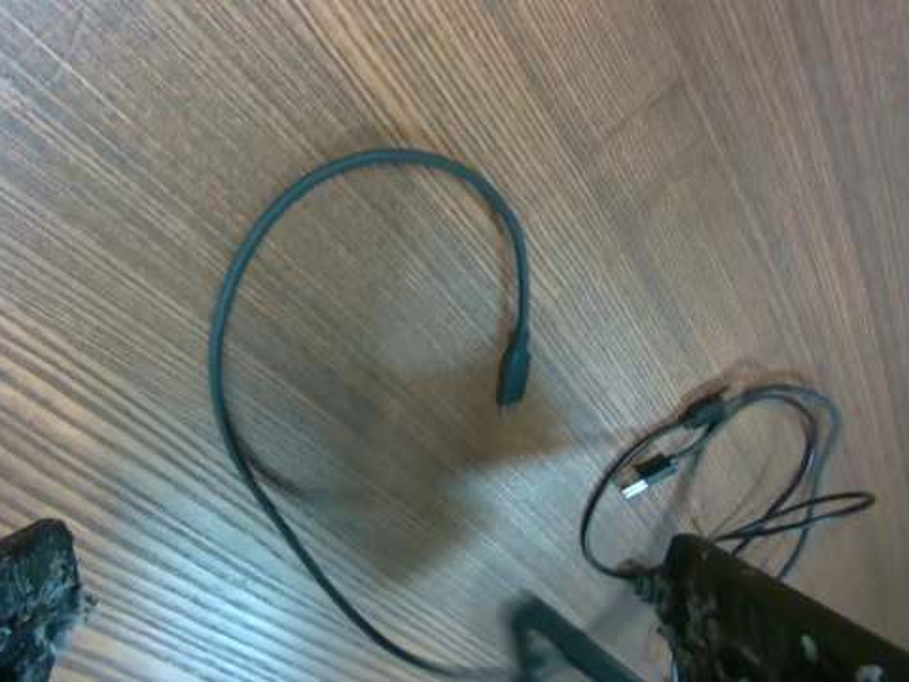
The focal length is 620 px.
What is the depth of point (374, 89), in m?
0.192
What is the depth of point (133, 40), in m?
0.165
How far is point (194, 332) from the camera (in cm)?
20.7
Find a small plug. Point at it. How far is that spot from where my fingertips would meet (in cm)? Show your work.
Where the fingertips would meet: pixel (370, 560), depth ≈ 9.5 cm
Small plug: pixel (654, 470), depth ≈ 32.9 cm
Forward = object depth − fingertip depth = 32.9 − 9.5 = 23.4 cm
Right of the fingertips ≈ 15.1 cm
Down from the fingertips ≈ 3.5 cm
Straight-line distance = √(forward² + right² + down²) = √(23.4² + 15.1² + 3.5²) = 28.1 cm
